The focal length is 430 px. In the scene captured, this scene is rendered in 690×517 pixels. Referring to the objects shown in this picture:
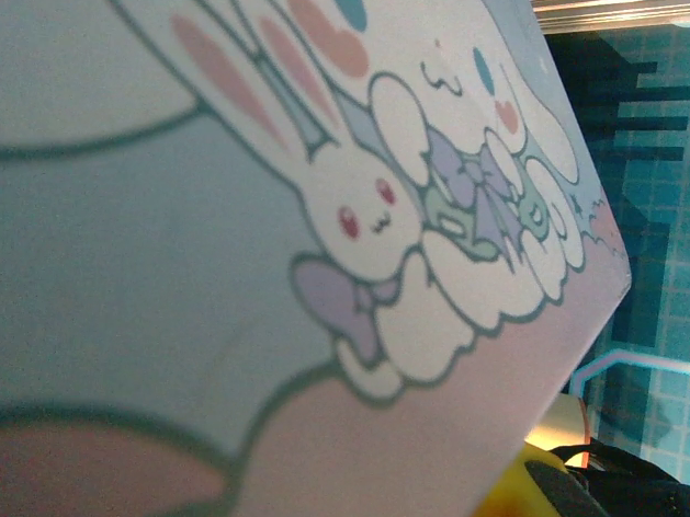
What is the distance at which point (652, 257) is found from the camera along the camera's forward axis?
59.5 cm

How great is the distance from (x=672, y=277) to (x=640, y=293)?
0.045 m

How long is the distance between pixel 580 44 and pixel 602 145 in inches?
6.42

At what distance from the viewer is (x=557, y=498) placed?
0.185 feet

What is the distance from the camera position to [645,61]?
0.612 metres

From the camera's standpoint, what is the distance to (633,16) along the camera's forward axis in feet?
1.992

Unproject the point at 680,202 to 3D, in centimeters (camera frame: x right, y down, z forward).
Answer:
(46.5, -7.8, 58.6)

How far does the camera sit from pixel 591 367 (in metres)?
0.614

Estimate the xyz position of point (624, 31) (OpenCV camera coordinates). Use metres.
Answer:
(0.414, -0.337, 0.625)

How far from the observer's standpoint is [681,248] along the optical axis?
0.582 meters

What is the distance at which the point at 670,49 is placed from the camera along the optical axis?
600 mm

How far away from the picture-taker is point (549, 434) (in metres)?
0.446

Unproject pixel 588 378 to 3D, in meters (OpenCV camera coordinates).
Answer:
(0.353, 0.174, 0.615)

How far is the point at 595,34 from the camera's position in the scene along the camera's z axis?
64.1 centimetres
